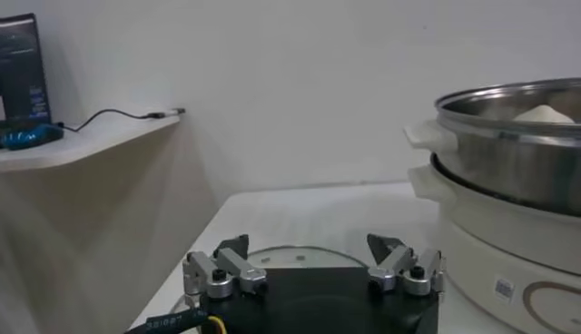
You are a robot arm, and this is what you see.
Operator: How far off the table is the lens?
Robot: It's 11.2 in up.
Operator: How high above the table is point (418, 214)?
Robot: Its height is 0.0 in.
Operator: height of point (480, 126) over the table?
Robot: Its height is 8.4 in.
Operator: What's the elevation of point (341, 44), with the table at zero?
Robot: Its height is 12.2 in.
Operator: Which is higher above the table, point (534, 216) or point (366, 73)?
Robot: Point (366, 73) is higher.
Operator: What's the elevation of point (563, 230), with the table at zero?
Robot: Its height is 5.5 in.
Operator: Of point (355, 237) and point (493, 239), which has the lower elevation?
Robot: Point (355, 237) is lower.
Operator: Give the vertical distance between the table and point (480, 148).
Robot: Its height is 7.6 in.
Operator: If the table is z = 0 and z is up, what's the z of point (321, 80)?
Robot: Its height is 9.5 in.
